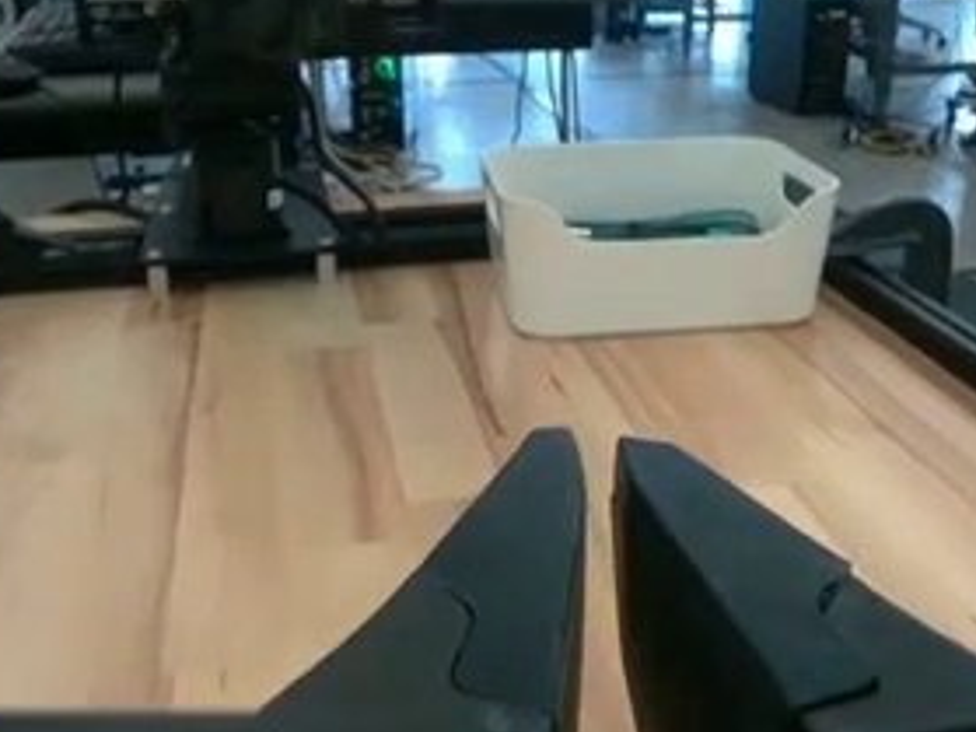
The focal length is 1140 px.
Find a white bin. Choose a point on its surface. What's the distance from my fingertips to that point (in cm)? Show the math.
Where the fingertips would meet: at (610, 470), depth ≈ 10.9 cm
White bin: at (582, 285), depth ≈ 62.7 cm
Ahead = object depth - fingertip depth = 62.7 - 10.9 = 51.8 cm
Right of the fingertips ≈ 3.5 cm
Down from the fingertips ≈ -1.4 cm
Distance = √(ahead² + right² + down²) = √(51.8² + 3.5² + (-1.4)²) = 51.9 cm
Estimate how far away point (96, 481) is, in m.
0.498
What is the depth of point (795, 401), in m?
0.568
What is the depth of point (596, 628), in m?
0.398
